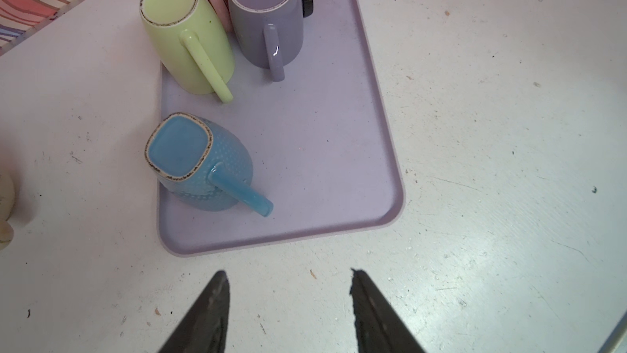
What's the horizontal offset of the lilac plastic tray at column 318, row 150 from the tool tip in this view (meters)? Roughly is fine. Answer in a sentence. Lining my fingers up with the lilac plastic tray at column 318, row 150 takes a sideways move of 0.04 m right.
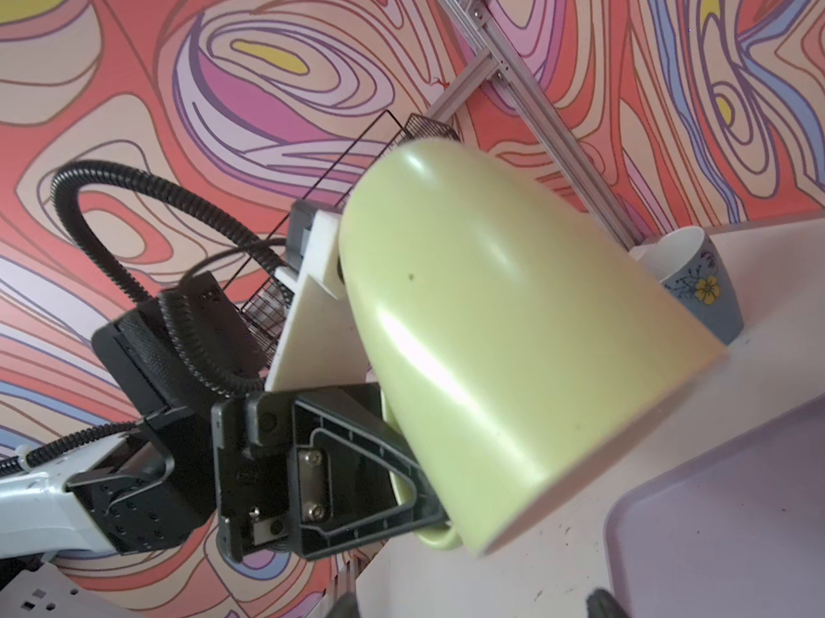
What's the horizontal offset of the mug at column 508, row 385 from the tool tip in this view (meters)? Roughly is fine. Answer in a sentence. Lining my fingers up with the mug at column 508, row 385 takes a sideways move of 0.01 m right.
